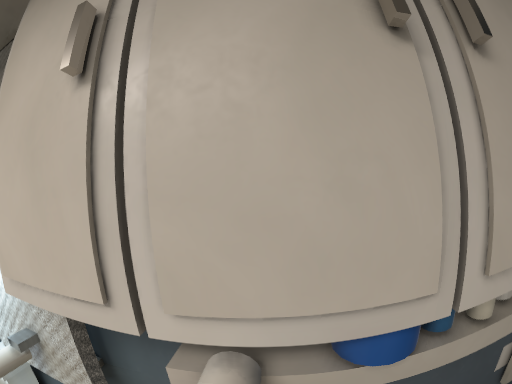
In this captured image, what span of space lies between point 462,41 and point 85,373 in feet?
4.564

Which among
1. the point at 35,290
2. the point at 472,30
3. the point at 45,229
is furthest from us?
the point at 35,290

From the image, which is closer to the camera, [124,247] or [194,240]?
[194,240]

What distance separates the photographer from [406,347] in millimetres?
299

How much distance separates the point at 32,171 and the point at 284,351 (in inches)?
23.87

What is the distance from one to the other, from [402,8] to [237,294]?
0.446 m

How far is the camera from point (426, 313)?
0.928 ft

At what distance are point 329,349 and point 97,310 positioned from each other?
1.437ft

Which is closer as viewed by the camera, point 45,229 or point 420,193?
point 420,193

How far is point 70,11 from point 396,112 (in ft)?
2.213

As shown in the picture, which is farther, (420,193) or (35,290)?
(35,290)

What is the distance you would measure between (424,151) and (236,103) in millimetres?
255

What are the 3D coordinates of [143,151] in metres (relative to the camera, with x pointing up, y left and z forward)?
(0.058, 0.161, 0.324)

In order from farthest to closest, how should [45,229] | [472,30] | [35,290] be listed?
[35,290]
[45,229]
[472,30]

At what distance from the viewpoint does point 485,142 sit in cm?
26.4

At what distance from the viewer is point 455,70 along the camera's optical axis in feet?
0.898

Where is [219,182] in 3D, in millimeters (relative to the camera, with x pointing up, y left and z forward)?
(12, 44, 297)

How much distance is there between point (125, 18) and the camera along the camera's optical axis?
330 mm

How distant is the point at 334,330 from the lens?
0.298 meters

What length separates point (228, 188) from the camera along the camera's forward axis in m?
0.296

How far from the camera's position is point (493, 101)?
0.252 metres

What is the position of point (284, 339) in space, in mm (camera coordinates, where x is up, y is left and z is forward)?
(-210, -41, 305)

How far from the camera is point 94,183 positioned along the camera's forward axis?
0.334 metres
